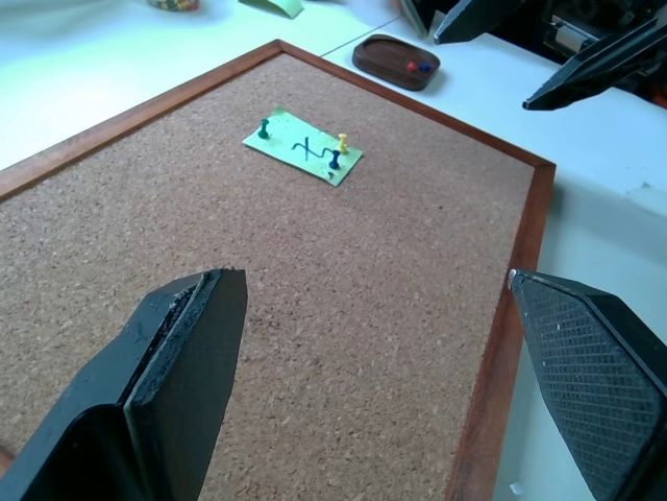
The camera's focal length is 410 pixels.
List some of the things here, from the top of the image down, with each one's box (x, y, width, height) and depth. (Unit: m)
brown wooden tray: [352, 34, 88, 57]; 0.417 m
cork board: [0, 42, 553, 459]; 0.205 m
green paper: [243, 106, 120, 80]; 0.305 m

